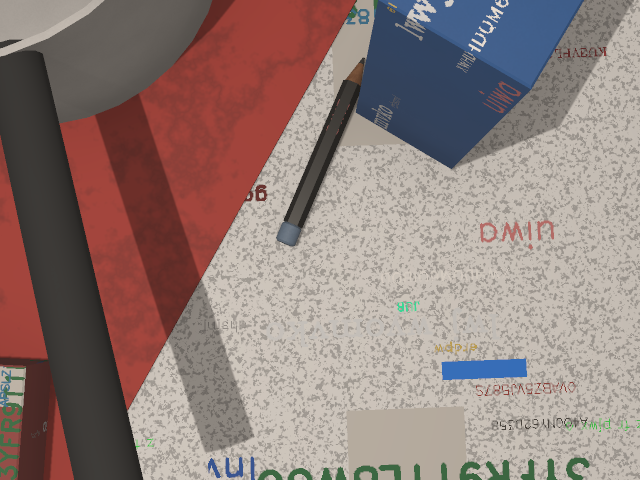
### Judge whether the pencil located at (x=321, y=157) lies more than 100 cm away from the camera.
No

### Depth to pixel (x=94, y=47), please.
About 33.9 cm from the camera.

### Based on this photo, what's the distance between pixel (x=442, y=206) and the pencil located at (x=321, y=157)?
Close to 6.7 cm.

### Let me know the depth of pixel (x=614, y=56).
I'd say 42.7 cm.

